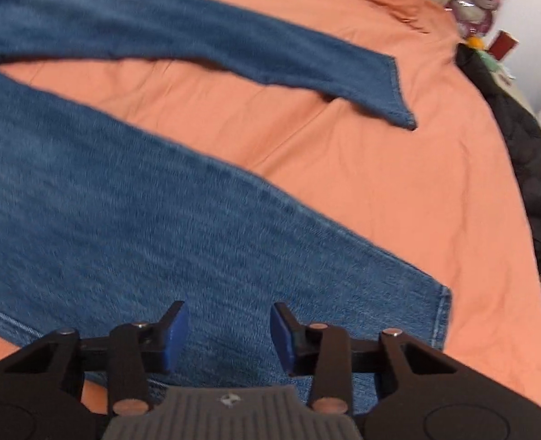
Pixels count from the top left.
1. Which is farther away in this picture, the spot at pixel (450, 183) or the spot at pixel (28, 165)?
The spot at pixel (450, 183)
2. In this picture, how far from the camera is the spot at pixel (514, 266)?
Roughly 0.414 m
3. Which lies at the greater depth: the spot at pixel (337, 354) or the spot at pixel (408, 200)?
The spot at pixel (408, 200)
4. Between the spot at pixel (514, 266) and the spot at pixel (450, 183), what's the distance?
Roughly 0.169 m
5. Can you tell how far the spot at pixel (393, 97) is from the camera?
Roughly 0.460 m
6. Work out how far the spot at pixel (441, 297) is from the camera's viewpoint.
Roughly 0.319 m
